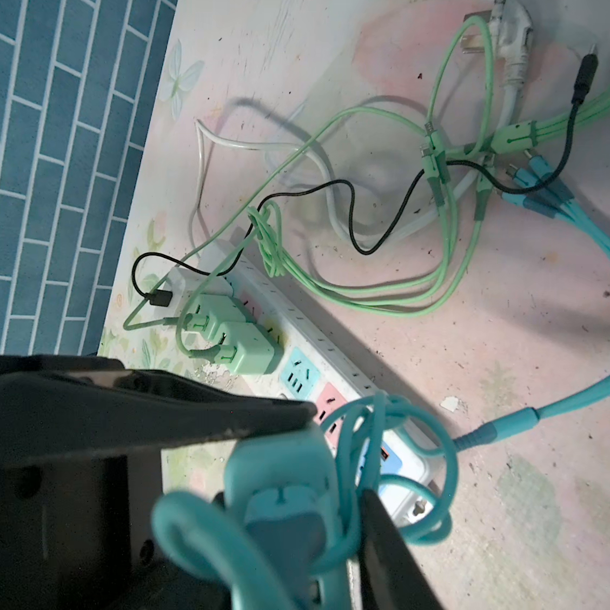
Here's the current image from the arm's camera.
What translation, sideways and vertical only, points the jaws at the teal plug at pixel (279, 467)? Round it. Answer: left 0 cm / up 2 cm
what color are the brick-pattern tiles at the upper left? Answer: They're blue with light-coloured lines between them.
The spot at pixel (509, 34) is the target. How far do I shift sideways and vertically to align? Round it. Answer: right 13 cm / up 12 cm
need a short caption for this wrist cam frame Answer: A black gripper holds a teal plug over a white power strip on a floral table strewn with cables.
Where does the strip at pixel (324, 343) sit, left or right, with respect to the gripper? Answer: right
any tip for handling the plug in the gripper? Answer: Grip the plug body, don't pull the cord.
